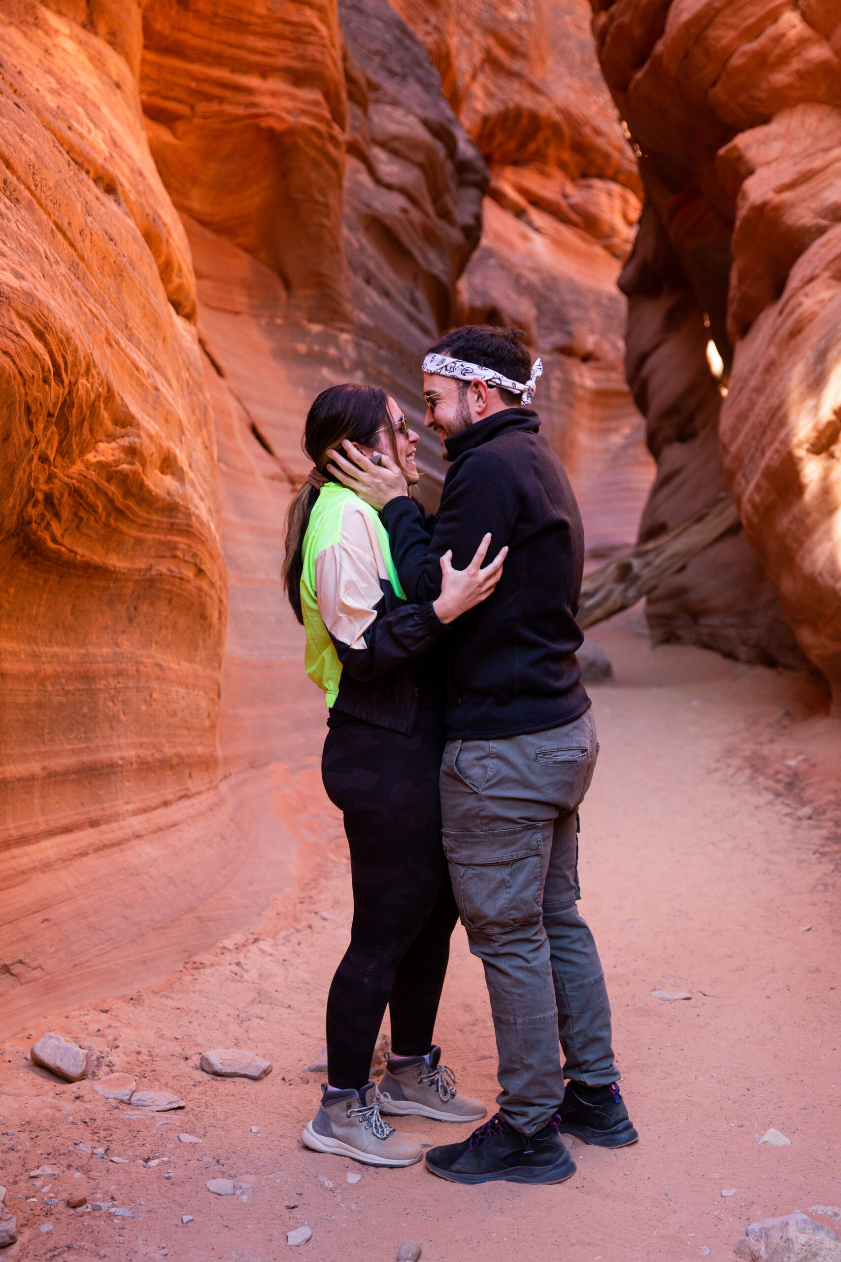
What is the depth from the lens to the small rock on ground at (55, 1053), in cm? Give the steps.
Edge pixels: (33, 1045), (86, 1072)
True size across the line of sight ≈ 16.1 cm
Size in the image = √((86 - 33)² + (1072 - 1045)²) = 59 px
Focal length ≈ 930 px
Depth = focal length × true size / size in the image = 930 × 16.1 / 59 = 253.8 cm
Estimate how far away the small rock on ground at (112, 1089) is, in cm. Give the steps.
Edge pixels: (93, 1083), (135, 1090)
True size across the line of sight ≈ 11.3 cm
Size in the image = √((135 - 93)² + (1090 - 1083)²) = 43 px
Depth = focal length × true size / size in the image = 930 × 11.3 / 43 = 244.4 cm
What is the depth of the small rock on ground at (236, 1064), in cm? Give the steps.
Edge pixels: (200, 1058), (272, 1067)
True size across the line of sight ≈ 21.2 cm
Size in the image = √((272 - 200)² + (1067 - 1058)²) = 73 px
Depth = focal length × true size / size in the image = 930 × 21.2 / 73 = 270.1 cm
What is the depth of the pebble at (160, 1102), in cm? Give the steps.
Edge pixels: (130, 1100), (184, 1103)
True size across the line of sight ≈ 14.4 cm
Size in the image = √((184 - 130)² + (1103 - 1100)²) = 54 px
Depth = focal length × true size / size in the image = 930 × 14.4 / 54 = 248.0 cm
